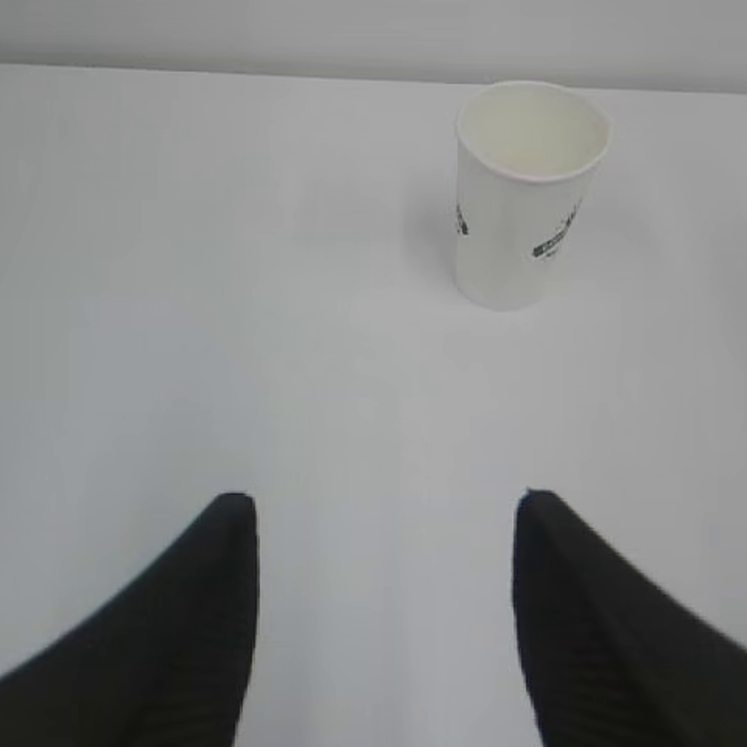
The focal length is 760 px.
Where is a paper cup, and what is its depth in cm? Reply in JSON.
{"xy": [526, 196], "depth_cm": 39.7}
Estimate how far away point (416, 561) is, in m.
0.376
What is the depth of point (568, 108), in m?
0.435
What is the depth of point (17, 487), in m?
0.393
